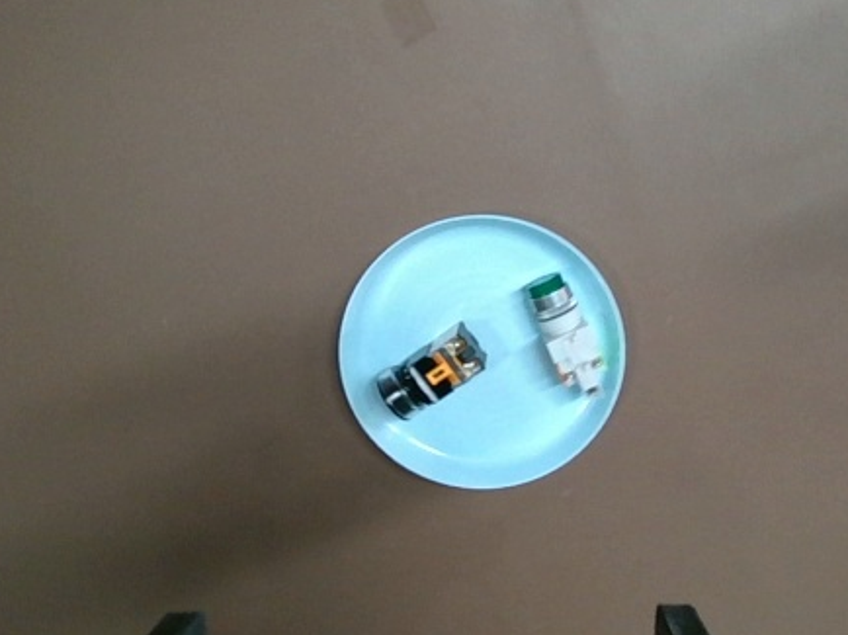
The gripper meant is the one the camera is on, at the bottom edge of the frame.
Operator: Lateral offset direction of the light blue plate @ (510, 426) relative to the TCP: left or right?
(1) right
(2) left
Robot: 1
Operator: Looking down the gripper's axis, how far ahead of the tips is the light blue plate?
(1) 52.5 cm
(2) 34.8 cm
Robot: 2
